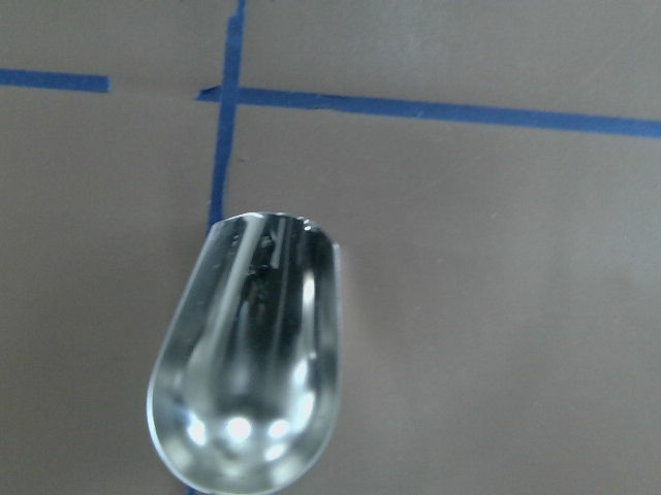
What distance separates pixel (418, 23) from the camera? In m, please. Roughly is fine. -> Around 0.28 meters.
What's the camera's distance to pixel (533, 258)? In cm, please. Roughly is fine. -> About 28 centimeters from the camera.
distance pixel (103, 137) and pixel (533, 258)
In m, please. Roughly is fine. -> About 0.27 meters apart.
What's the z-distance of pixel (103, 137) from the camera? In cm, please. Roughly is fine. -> Maybe 29 centimeters.
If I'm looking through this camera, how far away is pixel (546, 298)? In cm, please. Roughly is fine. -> 29 centimeters, roughly.
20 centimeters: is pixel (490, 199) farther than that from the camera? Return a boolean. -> true
